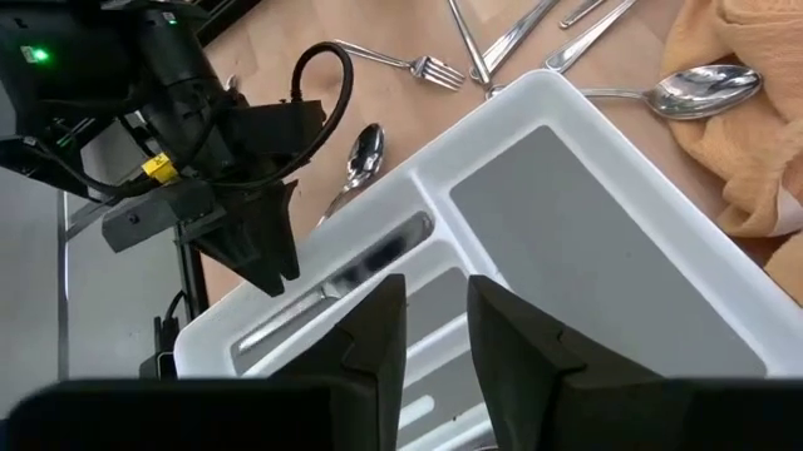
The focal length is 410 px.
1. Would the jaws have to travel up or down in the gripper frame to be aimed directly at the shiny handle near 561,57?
up
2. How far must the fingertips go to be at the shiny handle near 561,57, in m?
0.306 m
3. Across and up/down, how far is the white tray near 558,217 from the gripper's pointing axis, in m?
right by 0.107 m and down by 0.044 m
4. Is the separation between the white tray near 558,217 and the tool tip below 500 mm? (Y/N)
Y
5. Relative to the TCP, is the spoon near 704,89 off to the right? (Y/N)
Y
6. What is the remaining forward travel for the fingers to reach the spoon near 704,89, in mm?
188 mm
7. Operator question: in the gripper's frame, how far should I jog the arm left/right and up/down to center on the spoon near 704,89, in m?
right by 0.192 m and up by 0.046 m
